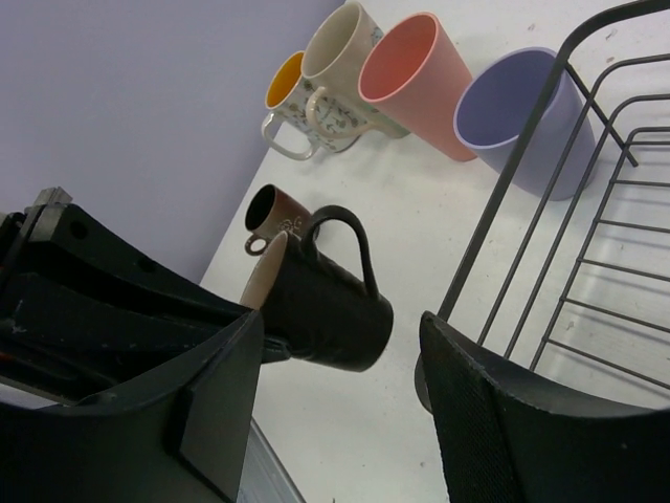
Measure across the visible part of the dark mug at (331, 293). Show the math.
Physical size ≈ 8.8 cm
Opposite edges: (275, 237), (384, 347)
Size in pixels = √((384 − 275)² + (347 − 237)²) = 155 px
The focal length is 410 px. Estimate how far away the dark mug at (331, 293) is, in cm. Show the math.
Distance from the camera = focal length × physical size ÷ size in pixels = 410 × 8.8 ÷ 155 = 23.3 cm
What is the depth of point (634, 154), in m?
0.30
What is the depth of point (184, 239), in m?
0.79
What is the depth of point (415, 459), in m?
0.34
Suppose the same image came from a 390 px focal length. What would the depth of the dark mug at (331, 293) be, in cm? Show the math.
Distance from the camera = focal length × physical size ÷ size in pixels = 390 × 8.8 ÷ 155 = 22.1 cm
